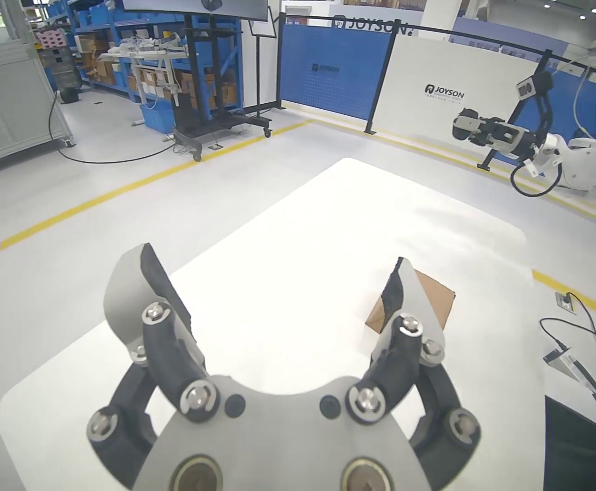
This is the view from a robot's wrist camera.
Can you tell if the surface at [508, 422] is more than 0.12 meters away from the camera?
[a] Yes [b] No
a

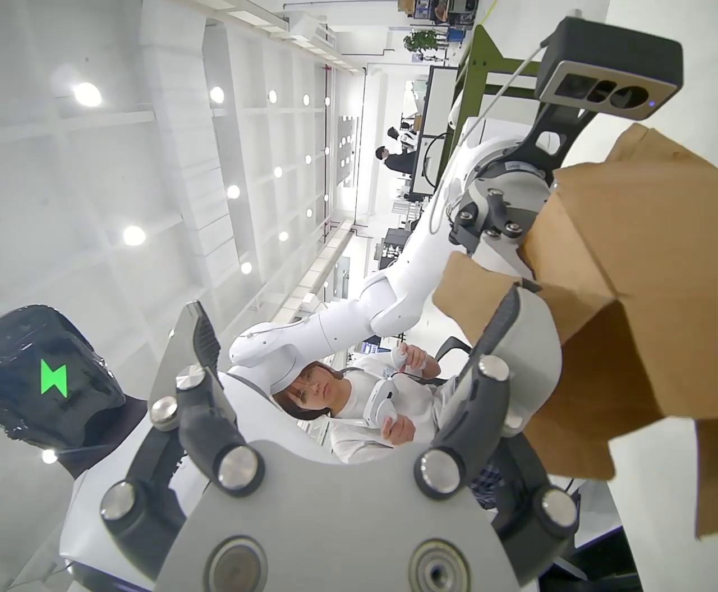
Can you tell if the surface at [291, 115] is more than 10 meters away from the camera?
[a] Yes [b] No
b

